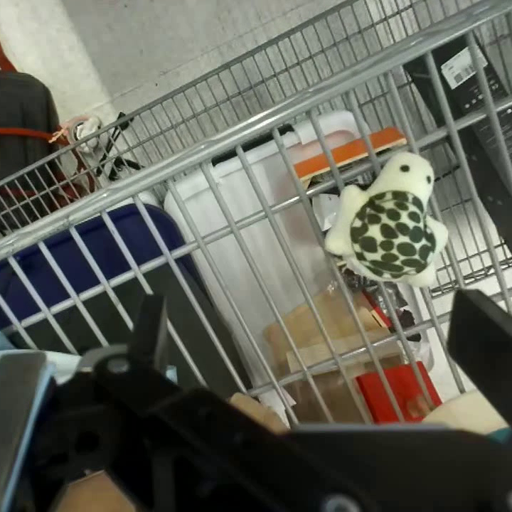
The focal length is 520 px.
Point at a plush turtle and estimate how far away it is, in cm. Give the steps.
Location: (391, 230)
Endpoints: (373, 279), (413, 152)
Apparent span = sqrt((413 - 373)^2 + (279 - 152)^2) = 133 px
Physical span: about 6.8 cm
Depth = focal length * physical span / apparent span = 520 * 6.8 / 133 = 26.6 cm
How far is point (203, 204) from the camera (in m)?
0.73
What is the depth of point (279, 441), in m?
0.09
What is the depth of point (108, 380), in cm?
11.4
